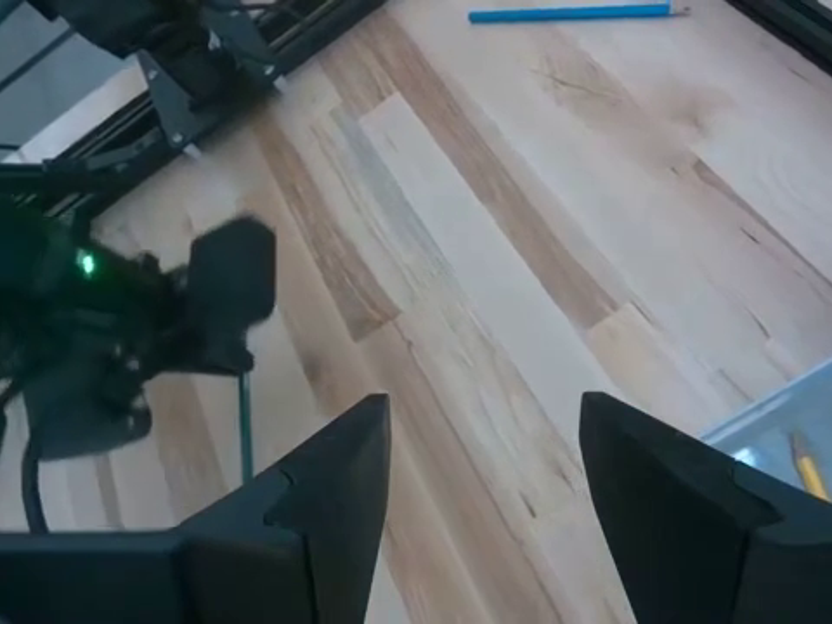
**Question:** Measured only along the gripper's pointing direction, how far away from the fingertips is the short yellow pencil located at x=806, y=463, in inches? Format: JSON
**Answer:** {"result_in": 5.7}

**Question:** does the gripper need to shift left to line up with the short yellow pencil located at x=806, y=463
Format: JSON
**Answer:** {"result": false}

